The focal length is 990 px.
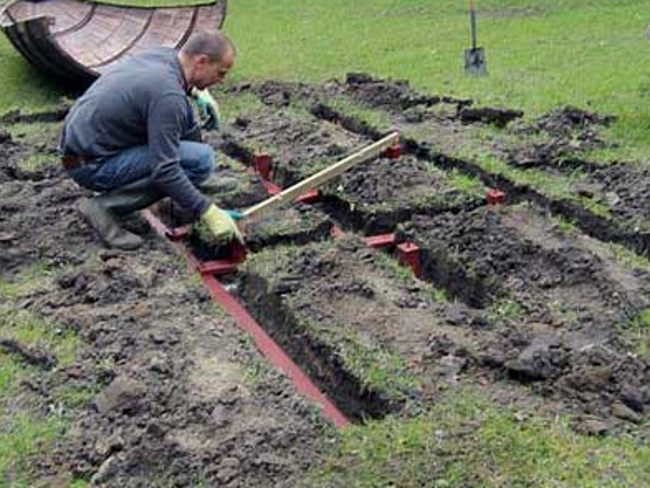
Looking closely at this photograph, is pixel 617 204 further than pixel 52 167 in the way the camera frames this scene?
No

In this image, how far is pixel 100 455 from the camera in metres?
3.36

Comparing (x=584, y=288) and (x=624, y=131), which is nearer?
(x=584, y=288)

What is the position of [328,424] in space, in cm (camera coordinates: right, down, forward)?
(1, 62, 347)

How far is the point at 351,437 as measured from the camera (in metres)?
3.38

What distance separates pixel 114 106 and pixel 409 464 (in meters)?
2.69

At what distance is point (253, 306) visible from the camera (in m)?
4.83

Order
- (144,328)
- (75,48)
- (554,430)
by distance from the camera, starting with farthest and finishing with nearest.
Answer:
1. (75,48)
2. (144,328)
3. (554,430)

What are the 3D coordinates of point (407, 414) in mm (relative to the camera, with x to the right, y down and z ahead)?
(290, 597, 3521)

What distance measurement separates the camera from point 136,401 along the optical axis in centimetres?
366

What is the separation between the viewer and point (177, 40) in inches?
381

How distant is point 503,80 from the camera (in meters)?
8.21

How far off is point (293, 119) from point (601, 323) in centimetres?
391

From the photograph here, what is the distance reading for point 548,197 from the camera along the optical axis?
18.2 feet

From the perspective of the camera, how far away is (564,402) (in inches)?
140

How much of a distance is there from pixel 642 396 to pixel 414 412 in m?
0.81

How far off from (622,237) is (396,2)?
8233 mm

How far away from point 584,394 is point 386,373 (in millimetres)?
731

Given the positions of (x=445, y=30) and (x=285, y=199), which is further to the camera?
(x=445, y=30)

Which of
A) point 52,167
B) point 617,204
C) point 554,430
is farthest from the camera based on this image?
point 52,167

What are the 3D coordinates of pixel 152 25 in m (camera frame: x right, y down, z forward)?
(-1.75, -2.22, 9.92)

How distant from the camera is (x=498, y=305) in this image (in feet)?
14.7

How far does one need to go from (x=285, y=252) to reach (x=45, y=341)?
1.34 metres
